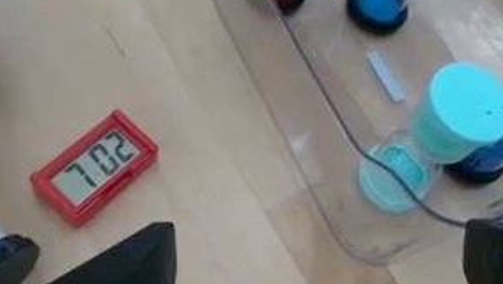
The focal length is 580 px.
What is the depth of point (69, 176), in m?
0.310
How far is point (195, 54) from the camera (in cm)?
37.5
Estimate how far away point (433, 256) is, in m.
0.349
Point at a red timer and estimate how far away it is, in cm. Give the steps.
Position in the image: (85, 178)
Opposite edges: (51, 205), (139, 130)
Size in the image = √((139 − 51)² + (205 − 130)²) = 116 px
Actual size ≈ 6.2 cm
Distance = focal length × actual size / size in the image = 580 × 6.2 / 116 = 31.0 cm
